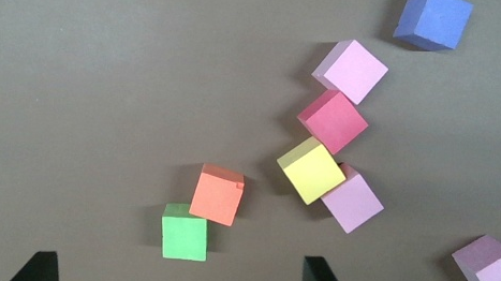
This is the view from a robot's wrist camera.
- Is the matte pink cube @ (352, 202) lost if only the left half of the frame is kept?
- yes
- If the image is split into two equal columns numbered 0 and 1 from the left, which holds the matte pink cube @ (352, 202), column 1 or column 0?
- column 1
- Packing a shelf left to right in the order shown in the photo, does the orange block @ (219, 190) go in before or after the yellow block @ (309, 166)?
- before
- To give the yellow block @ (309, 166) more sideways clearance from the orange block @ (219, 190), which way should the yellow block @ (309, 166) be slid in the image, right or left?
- right
